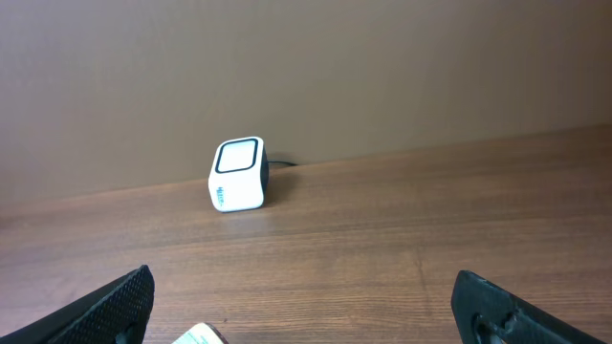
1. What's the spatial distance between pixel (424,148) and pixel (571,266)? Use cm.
33.8
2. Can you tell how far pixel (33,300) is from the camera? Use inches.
16.2
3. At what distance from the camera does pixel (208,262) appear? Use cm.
41.5
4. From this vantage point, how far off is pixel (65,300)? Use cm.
39.7
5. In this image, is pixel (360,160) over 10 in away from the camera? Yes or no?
Yes.
